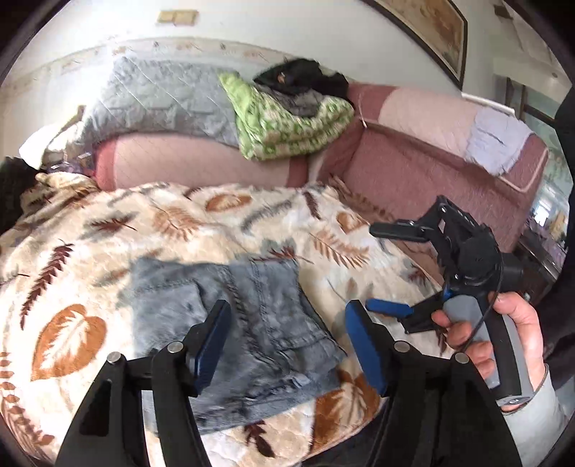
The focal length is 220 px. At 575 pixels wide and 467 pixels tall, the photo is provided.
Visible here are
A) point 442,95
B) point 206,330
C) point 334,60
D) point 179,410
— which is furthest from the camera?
point 334,60

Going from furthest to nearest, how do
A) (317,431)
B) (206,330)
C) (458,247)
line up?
(317,431)
(458,247)
(206,330)

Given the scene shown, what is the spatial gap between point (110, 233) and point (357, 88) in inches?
41.05

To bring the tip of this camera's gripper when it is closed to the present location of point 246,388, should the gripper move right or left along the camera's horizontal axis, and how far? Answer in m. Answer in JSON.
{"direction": "left", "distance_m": 0.040}

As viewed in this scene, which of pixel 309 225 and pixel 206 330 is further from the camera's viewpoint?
pixel 309 225

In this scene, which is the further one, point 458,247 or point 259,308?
point 259,308

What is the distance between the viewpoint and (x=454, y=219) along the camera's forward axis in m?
0.157

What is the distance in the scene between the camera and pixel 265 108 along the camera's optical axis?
59.6 centimetres

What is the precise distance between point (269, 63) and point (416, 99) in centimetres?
65.3

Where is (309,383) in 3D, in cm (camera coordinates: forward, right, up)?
(21.9, 2.7, -15.8)

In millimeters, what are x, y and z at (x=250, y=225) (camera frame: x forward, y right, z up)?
(507, -83, 49)

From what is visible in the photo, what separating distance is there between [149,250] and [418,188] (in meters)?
0.766

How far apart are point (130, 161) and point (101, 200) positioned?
165 millimetres

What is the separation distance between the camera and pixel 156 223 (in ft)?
1.404

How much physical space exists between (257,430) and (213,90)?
861 millimetres

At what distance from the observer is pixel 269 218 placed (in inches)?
21.84

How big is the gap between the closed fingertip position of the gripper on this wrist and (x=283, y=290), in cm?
16.7

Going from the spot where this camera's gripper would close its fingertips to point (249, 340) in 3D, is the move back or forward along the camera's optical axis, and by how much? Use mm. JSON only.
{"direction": "forward", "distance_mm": 86}

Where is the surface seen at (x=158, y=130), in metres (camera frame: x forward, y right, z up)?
(0.554, -0.414, 0.377)

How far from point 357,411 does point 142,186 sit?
0.767 m

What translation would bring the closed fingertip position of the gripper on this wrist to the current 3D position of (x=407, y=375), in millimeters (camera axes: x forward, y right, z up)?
(-71, 43, -11)

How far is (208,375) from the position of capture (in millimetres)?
73

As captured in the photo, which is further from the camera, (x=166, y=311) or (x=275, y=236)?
(x=275, y=236)

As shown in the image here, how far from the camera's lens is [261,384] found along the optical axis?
19.5 cm

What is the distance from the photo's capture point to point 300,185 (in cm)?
86.8

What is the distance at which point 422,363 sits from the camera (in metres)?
0.064

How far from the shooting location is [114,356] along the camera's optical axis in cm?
6.0
